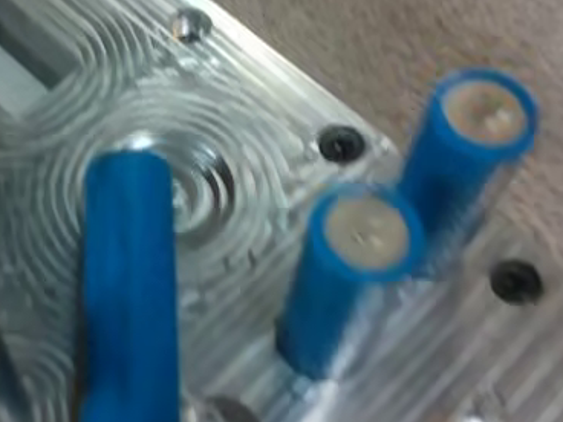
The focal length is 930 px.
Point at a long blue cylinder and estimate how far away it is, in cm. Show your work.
Pixel: (476, 132)
Opposite edges: (419, 132), (499, 189)
Span in pixels = sqrt((499 - 419)**2 + (189 - 132)**2) = 98 px
Real span ~ 1.7 cm
Distance = focal length * real span / span in pixels = 930 * 1.7 / 98 = 16.1 cm
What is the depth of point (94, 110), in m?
0.21
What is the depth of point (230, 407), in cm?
17.9
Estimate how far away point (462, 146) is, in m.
0.15
